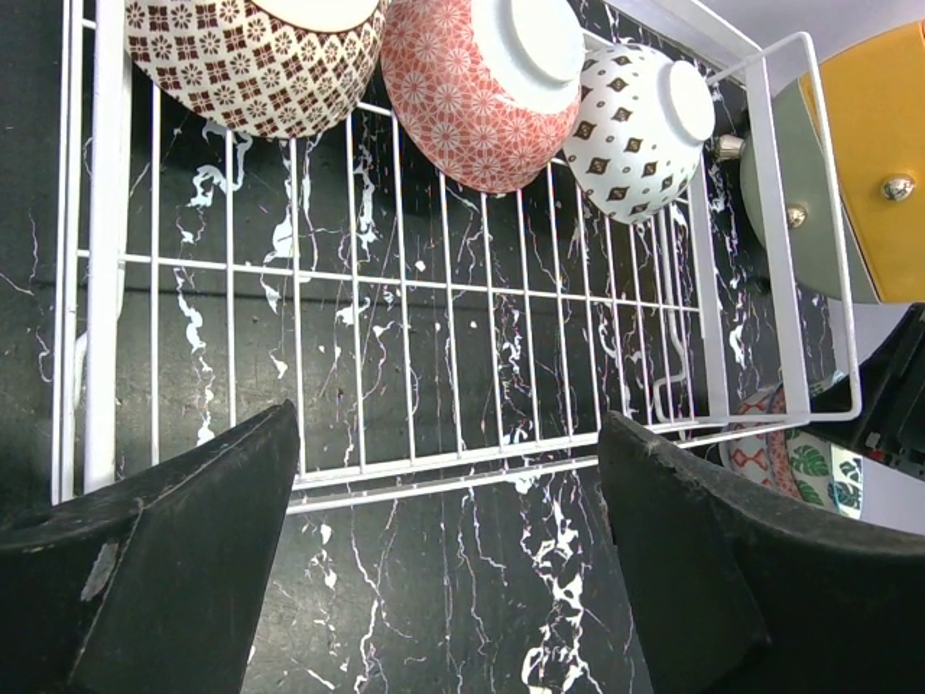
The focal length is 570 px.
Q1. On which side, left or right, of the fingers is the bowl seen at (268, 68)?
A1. Left, no doubt.

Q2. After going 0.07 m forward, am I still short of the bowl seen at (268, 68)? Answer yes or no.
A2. yes

